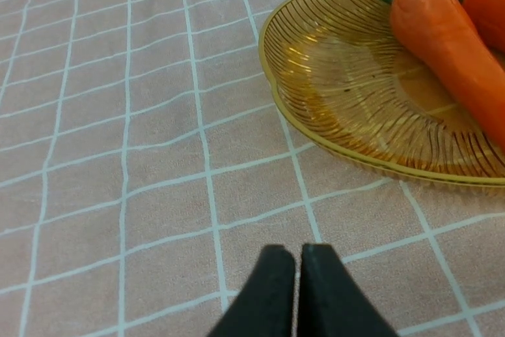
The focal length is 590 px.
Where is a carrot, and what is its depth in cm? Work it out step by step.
Pixel: (434, 31)
Endpoints: (435, 74), (477, 35)
Size in the image = √((477 − 435)² + (74 − 35)²) = 57 px
Actual size ≈ 2.9 cm
Distance = focal length × actual size ÷ size in the image = 590 × 2.9 ÷ 57 = 30.0 cm
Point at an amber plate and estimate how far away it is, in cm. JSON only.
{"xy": [362, 98], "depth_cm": 33.9}
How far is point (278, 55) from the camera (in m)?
0.34
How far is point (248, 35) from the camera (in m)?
0.42
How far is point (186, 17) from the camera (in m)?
0.46
